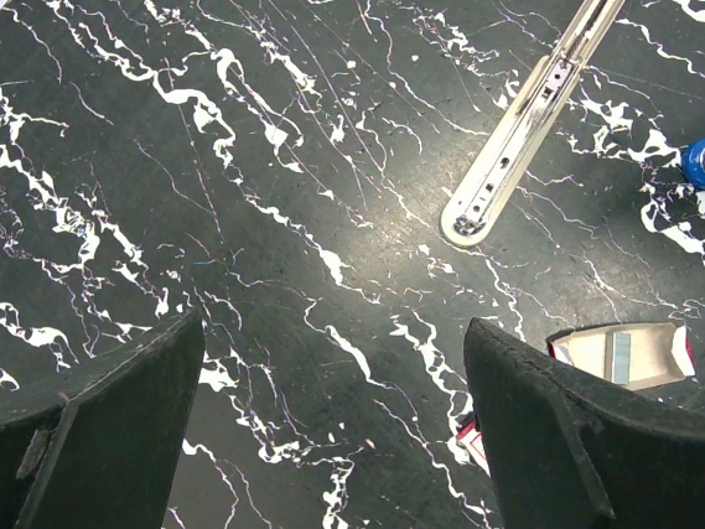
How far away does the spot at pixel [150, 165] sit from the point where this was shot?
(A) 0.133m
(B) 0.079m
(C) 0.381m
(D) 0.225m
(C)
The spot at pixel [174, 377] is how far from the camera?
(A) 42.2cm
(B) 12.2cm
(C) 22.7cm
(B)
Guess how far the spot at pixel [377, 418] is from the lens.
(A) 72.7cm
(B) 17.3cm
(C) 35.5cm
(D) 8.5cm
(C)
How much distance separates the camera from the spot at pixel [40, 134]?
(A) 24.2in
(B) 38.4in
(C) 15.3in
(C)
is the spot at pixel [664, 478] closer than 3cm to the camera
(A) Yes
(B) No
(B)
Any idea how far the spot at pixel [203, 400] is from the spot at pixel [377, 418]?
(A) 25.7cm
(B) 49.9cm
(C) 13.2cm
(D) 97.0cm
(C)
